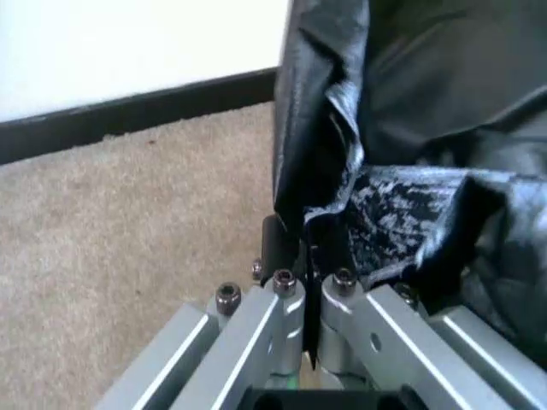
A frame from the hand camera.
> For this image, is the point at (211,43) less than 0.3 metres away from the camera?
no
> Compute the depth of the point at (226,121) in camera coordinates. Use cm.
51.3 centimetres
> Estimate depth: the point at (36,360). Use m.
0.298 metres
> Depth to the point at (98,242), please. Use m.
0.381 metres
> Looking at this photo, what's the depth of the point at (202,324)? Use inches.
3.1 inches
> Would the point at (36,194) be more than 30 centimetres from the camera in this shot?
yes
